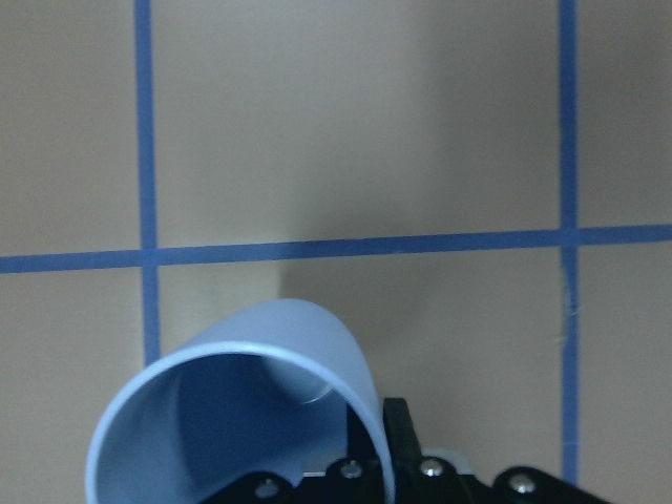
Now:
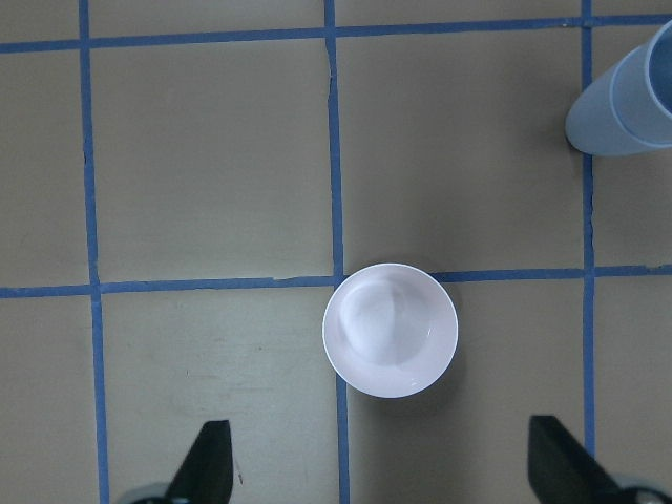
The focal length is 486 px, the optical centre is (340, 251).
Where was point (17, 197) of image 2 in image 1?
out of view
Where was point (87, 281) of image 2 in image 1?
out of view
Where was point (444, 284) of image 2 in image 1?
out of view
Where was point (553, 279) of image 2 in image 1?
out of view
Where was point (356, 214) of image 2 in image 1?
out of view
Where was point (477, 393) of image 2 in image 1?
out of view
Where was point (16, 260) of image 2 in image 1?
out of view
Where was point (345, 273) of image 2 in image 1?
out of view
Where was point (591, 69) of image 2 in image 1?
out of view
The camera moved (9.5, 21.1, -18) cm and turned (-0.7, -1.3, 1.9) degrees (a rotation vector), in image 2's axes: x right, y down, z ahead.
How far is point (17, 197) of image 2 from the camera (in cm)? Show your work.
In image 1: out of view, so can't triangulate
Depth ≈ 48.0 cm
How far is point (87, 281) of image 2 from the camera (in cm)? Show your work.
In image 1: out of view, so can't triangulate
Depth ≈ 48.1 cm
